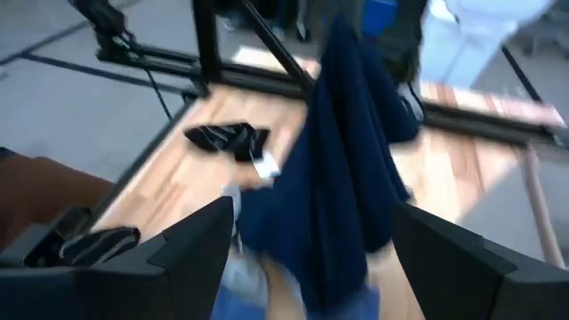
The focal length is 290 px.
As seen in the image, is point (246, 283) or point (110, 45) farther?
point (110, 45)

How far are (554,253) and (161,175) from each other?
45.0cm

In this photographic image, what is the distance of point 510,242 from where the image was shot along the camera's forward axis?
0.714 feet

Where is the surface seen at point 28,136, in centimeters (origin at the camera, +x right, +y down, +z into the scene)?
(-135.9, -13.2, 150.7)

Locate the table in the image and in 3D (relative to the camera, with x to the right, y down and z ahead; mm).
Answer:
(178, 171), at (-170, 15, 455)

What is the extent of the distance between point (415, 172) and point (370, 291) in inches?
9.40

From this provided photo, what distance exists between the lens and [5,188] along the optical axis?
52.3 centimetres

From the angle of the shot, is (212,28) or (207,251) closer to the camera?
(207,251)

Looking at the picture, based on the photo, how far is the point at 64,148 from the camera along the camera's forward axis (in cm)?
147.1

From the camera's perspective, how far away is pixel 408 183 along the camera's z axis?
474 millimetres

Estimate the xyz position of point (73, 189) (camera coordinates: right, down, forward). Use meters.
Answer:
(-0.428, 0.057, 0.575)

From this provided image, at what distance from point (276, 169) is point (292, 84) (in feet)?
0.775

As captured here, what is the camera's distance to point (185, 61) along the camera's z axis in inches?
26.49

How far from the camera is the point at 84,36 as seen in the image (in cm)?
230.6

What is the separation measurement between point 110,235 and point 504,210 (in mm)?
400

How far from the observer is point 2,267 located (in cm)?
29.0

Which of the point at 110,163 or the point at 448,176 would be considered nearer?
the point at 448,176

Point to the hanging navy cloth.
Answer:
(351, 179)

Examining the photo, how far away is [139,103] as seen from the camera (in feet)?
5.758
